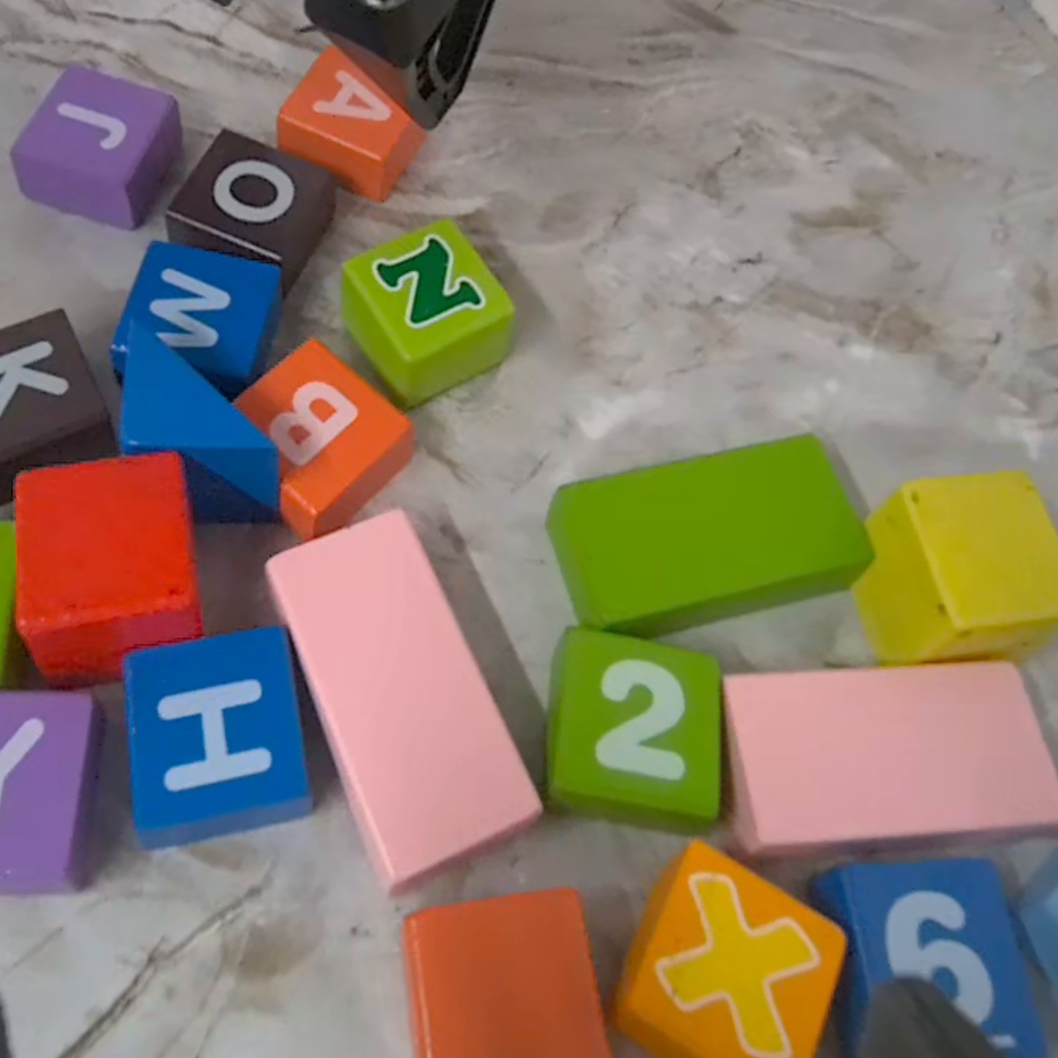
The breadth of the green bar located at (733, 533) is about 31 millimeters.
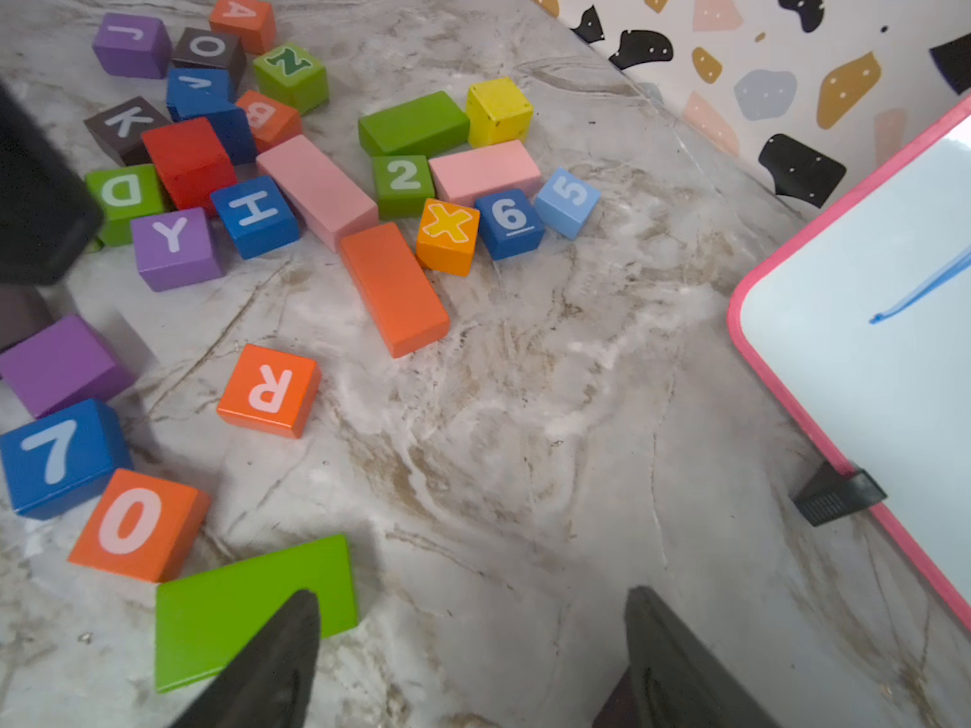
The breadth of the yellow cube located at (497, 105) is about 38 millimeters.
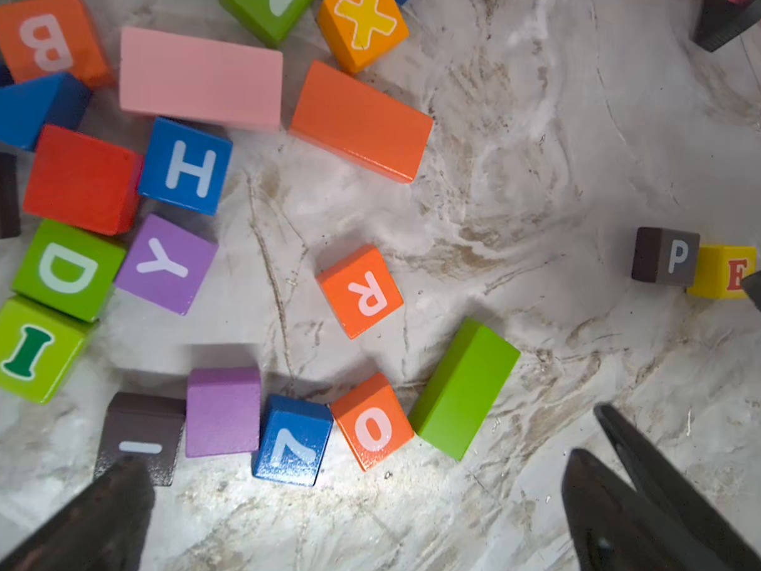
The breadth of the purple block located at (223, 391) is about 29 millimeters.
